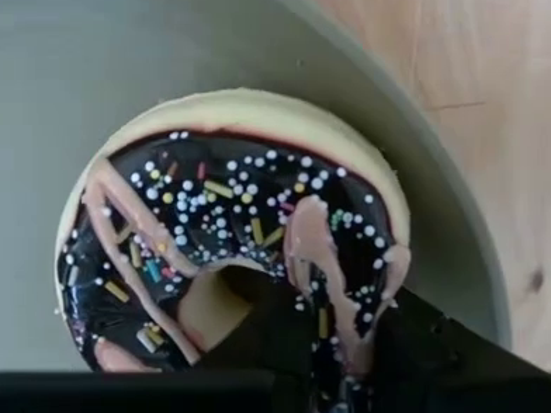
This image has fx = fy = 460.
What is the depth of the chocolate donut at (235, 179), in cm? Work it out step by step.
Physical size ~ 6.3 cm
Edge pixels: (72, 193), (391, 299)
Size in the image = sqrt((391 - 72)**2 + (299 - 193)**2) = 336 px
Distance = focal length * physical size / size in the image = 460 * 6.3 / 336 = 8.6 cm
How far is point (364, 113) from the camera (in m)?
0.096
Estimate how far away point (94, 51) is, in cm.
9.7
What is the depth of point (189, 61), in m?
0.096
